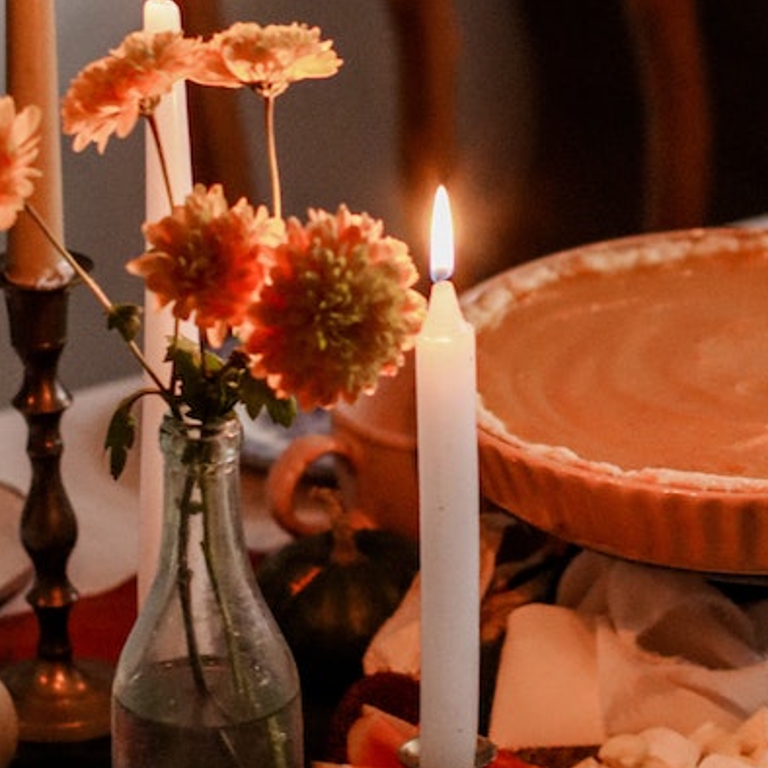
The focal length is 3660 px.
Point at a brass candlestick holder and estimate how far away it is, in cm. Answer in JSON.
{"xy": [49, 529], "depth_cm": 149.0}
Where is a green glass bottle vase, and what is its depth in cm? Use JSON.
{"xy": [211, 745], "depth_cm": 131.5}
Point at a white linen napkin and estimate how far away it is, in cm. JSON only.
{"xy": [745, 648], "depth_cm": 150.2}
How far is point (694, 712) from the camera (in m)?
1.468
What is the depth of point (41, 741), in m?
1.494
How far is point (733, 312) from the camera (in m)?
1.658
